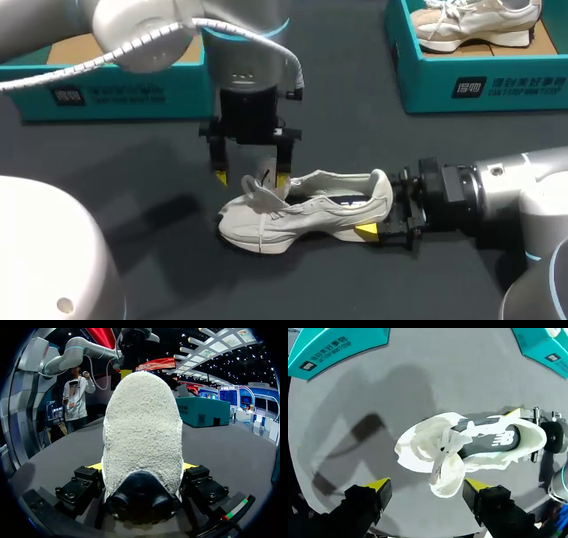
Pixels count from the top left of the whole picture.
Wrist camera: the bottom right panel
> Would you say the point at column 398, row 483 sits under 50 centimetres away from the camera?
Yes
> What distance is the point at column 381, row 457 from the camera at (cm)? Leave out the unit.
26.6
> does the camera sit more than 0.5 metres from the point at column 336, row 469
No
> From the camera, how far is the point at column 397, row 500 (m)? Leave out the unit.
0.279
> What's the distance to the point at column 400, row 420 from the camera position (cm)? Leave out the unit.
25.5
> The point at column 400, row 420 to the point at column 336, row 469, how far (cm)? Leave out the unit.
26.2
